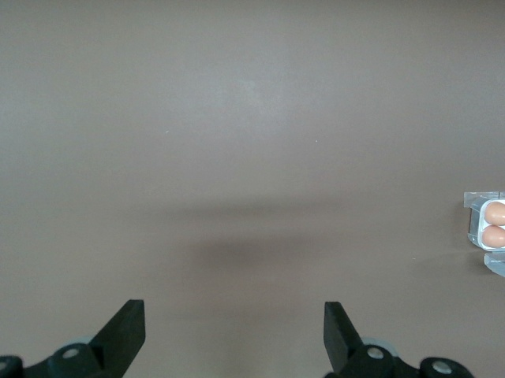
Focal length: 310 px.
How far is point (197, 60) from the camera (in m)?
0.54
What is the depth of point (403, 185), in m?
0.58
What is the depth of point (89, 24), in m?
0.53
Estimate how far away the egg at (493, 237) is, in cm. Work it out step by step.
Real size ≈ 4.1 cm
Endpoints: (493, 225), (493, 247)
Size in pixels = 247 − 225 = 22 px
Distance = focal length × real size ÷ size in pixels = 310 × 4.1 ÷ 22 = 57.8 cm
